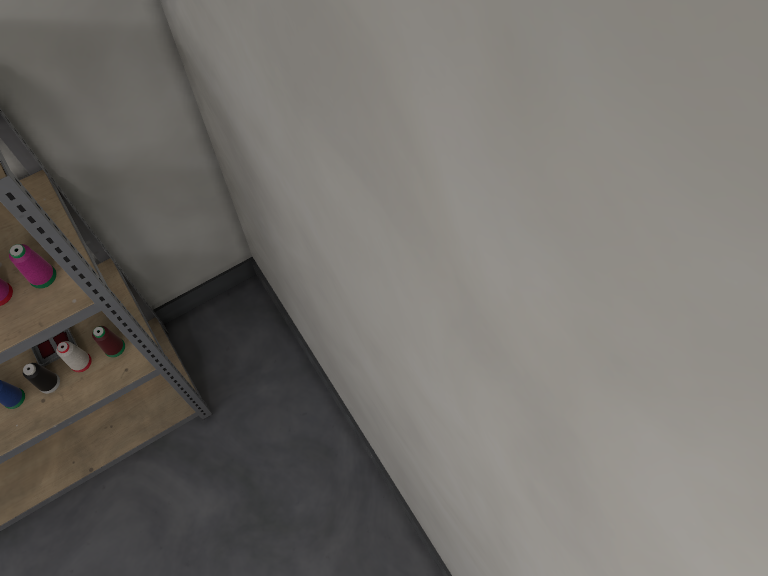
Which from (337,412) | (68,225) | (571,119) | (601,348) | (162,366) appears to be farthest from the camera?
(337,412)

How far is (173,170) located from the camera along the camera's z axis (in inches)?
78.17

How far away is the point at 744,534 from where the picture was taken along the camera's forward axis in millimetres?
488

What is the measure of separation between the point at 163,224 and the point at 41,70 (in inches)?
28.23

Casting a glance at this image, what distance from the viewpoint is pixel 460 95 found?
0.529 metres

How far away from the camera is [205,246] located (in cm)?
238.6

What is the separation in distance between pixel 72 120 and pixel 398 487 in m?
1.409

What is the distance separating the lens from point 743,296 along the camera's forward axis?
0.366 meters

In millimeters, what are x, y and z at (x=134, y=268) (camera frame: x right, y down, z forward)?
(-798, -62, 2259)

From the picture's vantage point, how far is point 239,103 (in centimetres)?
131.7

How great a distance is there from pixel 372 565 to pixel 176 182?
134.9 cm

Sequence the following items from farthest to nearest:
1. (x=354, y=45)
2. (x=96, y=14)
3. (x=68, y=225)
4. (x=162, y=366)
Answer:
(x=162, y=366) → (x=68, y=225) → (x=96, y=14) → (x=354, y=45)

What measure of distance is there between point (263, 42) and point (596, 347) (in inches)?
25.21

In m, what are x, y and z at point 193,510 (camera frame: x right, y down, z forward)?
(-0.635, 0.741, 2.353)

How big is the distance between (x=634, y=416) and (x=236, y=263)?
2.183m

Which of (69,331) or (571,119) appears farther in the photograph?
(69,331)

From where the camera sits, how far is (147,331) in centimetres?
201.4

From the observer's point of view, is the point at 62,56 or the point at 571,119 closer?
the point at 571,119

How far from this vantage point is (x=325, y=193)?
1074 millimetres

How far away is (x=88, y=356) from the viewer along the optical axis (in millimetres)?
1962

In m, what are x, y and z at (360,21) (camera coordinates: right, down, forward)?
(-0.021, -0.235, 0.624)

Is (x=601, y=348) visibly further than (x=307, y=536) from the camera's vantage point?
No

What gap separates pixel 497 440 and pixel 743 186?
647 mm
